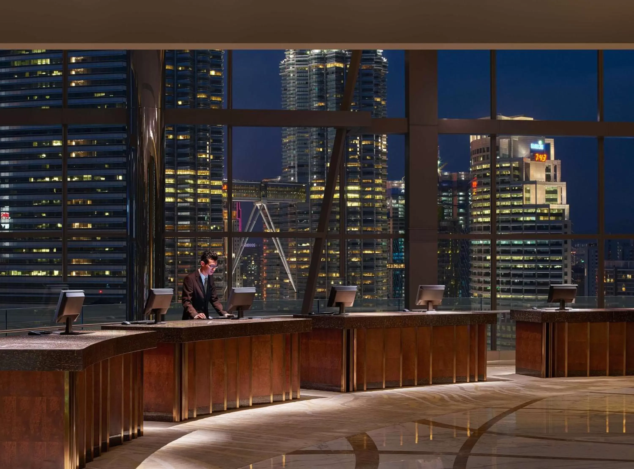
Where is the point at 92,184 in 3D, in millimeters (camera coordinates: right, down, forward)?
(-4057, -898, 14398)

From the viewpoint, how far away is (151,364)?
7.54m

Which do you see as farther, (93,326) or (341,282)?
(341,282)

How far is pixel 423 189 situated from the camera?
13031 millimetres

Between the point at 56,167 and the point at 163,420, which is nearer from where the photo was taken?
the point at 163,420

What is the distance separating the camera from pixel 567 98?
14.6 m

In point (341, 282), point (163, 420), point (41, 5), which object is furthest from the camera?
point (341, 282)

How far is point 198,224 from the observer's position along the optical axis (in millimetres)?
13078

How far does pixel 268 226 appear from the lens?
13.2 metres

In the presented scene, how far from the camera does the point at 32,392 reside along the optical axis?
548 centimetres

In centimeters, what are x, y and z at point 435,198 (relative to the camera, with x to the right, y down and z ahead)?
(194, -60, 1303)

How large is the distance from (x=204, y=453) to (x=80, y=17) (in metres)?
3.57

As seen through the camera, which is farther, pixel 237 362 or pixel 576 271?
pixel 576 271

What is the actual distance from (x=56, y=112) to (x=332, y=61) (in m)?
4.71

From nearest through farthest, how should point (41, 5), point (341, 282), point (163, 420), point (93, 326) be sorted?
point (41, 5)
point (163, 420)
point (93, 326)
point (341, 282)

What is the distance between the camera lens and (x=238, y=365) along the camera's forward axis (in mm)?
8227

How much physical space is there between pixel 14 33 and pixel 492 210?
9.10 m

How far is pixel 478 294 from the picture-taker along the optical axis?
45.2 feet

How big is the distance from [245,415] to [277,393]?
0.86 metres

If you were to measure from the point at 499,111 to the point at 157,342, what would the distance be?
8351 mm

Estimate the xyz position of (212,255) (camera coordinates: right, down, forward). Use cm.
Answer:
(-114, 23, 873)

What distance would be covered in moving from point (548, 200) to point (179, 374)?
30.1 feet

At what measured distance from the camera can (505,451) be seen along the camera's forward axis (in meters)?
6.23
